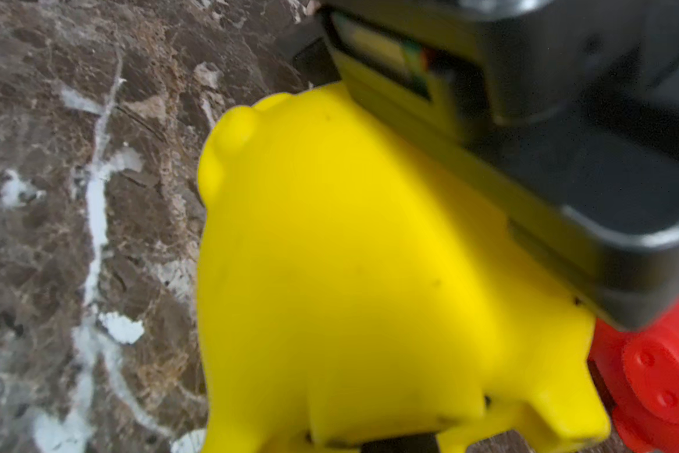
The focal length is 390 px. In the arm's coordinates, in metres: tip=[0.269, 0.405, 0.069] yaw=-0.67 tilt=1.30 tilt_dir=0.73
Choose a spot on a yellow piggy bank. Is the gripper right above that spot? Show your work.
Yellow piggy bank: at (381, 321)
Spot straight below the gripper: (399, 418)
Gap right in the picture: about -0.025 m
Gap up in the picture: about 0.002 m
Picture right, in the arm's axes = (cos(yaw), sin(yaw)) = (cos(-0.67), sin(-0.67)) = (0.784, -0.621)
Picture up, in the arm's axes = (-sin(yaw), cos(yaw)) = (0.621, 0.784)
Move = gap right * picture right + gap up * picture up = -0.025 * (0.784, -0.621) + 0.002 * (0.621, 0.784) = (-0.018, 0.017) m
New position = tip + move = (0.269, 0.405) + (-0.018, 0.017) = (0.251, 0.422) m
Length of the move = sqrt((-0.018)^2 + 0.017^2) = 0.025 m
Lined up (within 0.02 m)? 0.025 >= 0.02, so no
